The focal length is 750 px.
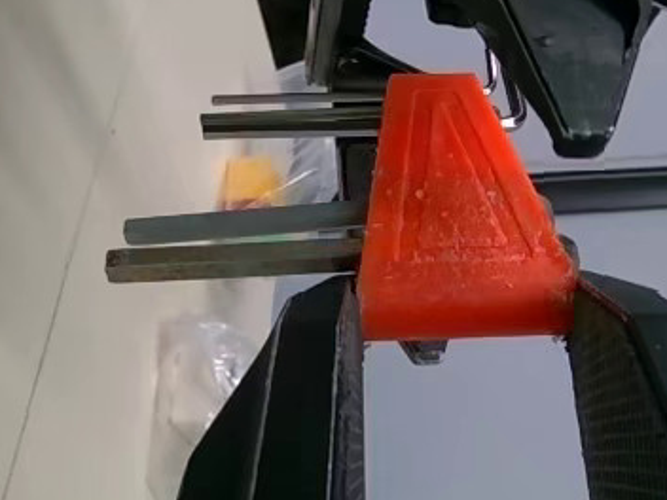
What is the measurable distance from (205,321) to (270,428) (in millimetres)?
437

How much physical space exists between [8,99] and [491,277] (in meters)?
0.268

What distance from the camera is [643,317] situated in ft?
0.247

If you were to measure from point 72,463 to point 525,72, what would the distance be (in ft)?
0.982

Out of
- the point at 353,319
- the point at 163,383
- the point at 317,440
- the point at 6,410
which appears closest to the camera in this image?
the point at 317,440

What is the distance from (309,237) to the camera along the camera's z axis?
117 mm

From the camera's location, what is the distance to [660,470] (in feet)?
0.209

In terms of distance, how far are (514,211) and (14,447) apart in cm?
25.8

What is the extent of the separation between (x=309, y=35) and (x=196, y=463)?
0.326 ft

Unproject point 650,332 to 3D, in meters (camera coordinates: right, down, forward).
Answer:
(0.032, 0.008, 0.073)

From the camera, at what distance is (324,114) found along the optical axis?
146 millimetres

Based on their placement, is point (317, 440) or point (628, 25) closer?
point (317, 440)

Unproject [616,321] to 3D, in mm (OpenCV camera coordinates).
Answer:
(30, 7, 77)

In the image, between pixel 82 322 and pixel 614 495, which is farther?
pixel 82 322

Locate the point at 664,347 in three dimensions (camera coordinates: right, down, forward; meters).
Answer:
(0.032, 0.009, 0.071)

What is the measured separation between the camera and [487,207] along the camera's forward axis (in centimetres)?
10.3

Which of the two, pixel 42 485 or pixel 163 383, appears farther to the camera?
pixel 163 383

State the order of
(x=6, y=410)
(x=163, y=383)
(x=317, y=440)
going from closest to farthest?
(x=317, y=440), (x=6, y=410), (x=163, y=383)

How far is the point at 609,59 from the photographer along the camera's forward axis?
105 millimetres

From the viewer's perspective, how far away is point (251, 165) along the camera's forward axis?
0.594 meters

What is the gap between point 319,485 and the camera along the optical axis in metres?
0.061

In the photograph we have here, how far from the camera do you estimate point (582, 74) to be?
10.3 cm
